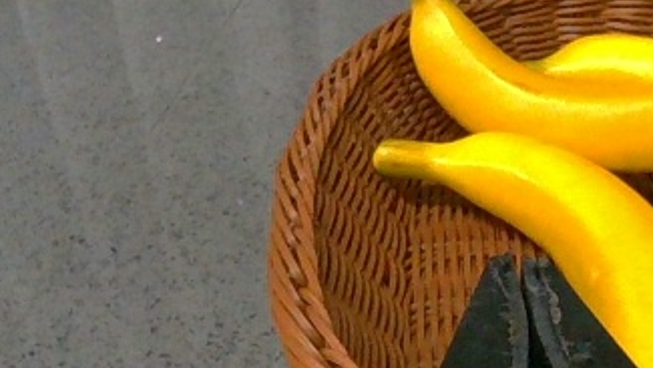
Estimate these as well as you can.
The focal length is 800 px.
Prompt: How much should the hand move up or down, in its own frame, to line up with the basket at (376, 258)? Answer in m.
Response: Down: 0.134 meters

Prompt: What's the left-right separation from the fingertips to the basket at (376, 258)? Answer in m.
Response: Left: 0.027 meters

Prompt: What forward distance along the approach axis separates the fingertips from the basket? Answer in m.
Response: Around 0.154 meters

